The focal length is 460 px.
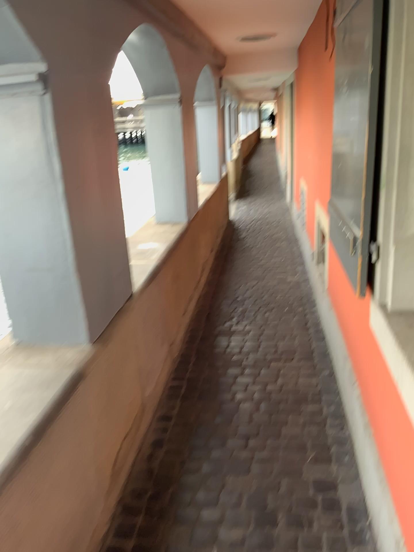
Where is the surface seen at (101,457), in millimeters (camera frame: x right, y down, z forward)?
(-383, 685, 1686)

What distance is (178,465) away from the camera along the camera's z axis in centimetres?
206

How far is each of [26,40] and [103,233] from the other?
75cm

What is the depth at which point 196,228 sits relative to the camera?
4.17 m

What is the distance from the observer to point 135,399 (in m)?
2.09

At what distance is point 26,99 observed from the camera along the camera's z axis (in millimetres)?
1465

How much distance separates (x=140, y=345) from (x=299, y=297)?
200 cm

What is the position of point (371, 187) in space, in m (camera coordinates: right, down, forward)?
(0.59, -0.29, 1.64)

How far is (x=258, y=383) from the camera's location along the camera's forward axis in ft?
8.71

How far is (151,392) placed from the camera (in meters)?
2.36

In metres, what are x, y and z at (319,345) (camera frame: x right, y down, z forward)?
(0.75, 0.50, 3.05)

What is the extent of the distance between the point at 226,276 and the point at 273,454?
2.53 metres

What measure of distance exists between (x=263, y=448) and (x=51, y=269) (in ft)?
4.13

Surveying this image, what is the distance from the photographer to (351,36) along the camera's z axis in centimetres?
175

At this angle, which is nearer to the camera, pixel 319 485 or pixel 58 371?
pixel 58 371

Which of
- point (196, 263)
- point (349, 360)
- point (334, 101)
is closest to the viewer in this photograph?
point (334, 101)

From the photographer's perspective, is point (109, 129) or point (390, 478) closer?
point (390, 478)

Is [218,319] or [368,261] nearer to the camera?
[368,261]

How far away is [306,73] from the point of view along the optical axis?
415 centimetres

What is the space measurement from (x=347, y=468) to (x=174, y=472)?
2.45 ft

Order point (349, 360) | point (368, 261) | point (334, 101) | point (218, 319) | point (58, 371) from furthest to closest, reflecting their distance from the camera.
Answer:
point (218, 319)
point (349, 360)
point (334, 101)
point (368, 261)
point (58, 371)

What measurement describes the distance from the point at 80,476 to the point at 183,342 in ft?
5.62

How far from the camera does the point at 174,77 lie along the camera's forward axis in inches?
131
